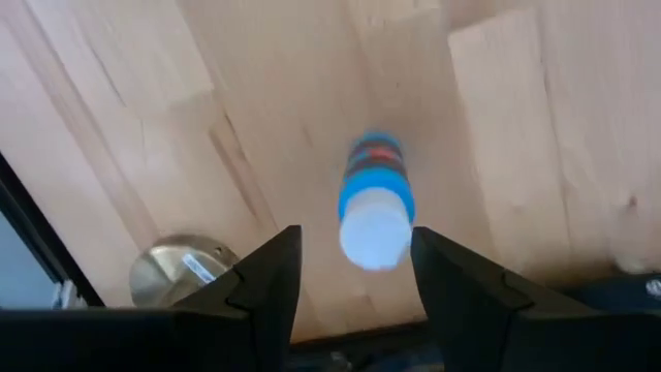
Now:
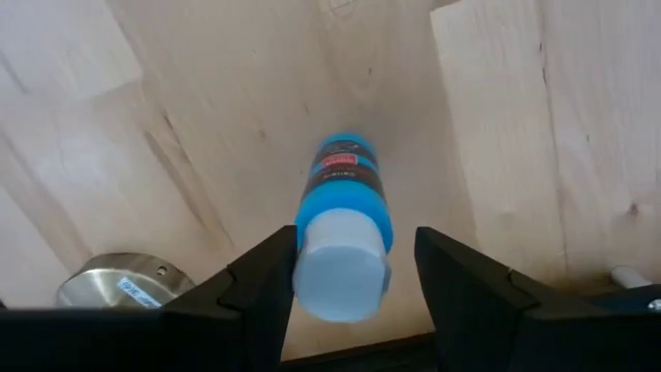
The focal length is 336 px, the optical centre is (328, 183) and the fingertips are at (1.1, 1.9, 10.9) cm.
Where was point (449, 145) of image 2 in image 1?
[465, 145]
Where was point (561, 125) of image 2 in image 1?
[562, 127]
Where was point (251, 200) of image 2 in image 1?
[295, 190]
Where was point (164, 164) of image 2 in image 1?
[224, 161]
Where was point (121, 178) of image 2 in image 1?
[189, 173]
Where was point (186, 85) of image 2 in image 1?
[247, 95]
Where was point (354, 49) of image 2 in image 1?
[384, 65]
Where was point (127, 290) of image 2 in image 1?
[190, 266]
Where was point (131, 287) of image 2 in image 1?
[193, 263]
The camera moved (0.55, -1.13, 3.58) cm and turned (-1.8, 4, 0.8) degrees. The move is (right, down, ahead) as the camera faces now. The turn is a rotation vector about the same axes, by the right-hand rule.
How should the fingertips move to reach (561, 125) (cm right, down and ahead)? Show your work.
Match in image 1: (562, 127)
Lens distortion: small
Corrected for the turn = (562, 127) rotated by (1.8, -4, -0.8) degrees = (529, 116)
Parallax in x = 529 - 561 = -32 px
Pixels from centre = 529 - 328 = 201 px
Depth = (focal length * move right - pixels from centre * move ahead) / parallax = (336 * 0.55 - 201 * 3.58) / (-32) = (184.8 - 719.58) / (-32) = -534.78 / (-32) = 16.7 cm
Right of the camera = (x - centre x) * depth / focal length = (561 - 328) * 16.7 / 336 = 11.6 cm
Down from the camera = (y - centre y) * depth / focal length = (125 - 183) * 16.7 / 336 = -2.9 cm
Offset = (right, down, depth) - fingertips = (11.6, -2.9, 16.7) - (1.1, 1.9, 10.9) = (10.5, -4.8, 5.8) cm
Between the fingers? no
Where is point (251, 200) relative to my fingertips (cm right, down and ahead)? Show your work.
Match in image 1: (295, 190)
Lens distortion: small
Corrected for the turn = (295, 190) rotated by (1.8, -4, -0.8) degrees = (271, 180)
Parallax in x = 271 - 251 = 20 px
Pixels from centre = 271 - 328 = -57 px
Depth = (focal length * move right - pixels from centre * move ahead) / parallax = (336 * 0.55 - (-57) * 3.58) / 20 = (184.8 - (-204.06)) / 20 = 388.86 / 20 = 19.4 cm
Right of the camera = (x - centre x) * depth / focal length = (251 - 328) * 19.4 / 336 = -4.4 cm
Down from the camera = (y - centre y) * depth / focal length = (200 - 183) * 19.4 / 336 = 1.0 cm
Offset = (right, down, depth) - fingertips = (-4.4, 1.0, 19.4) - (1.1, 1.9, 10.9) = (-5.5, -0.9, 8.5) cm
Between the fingers? no
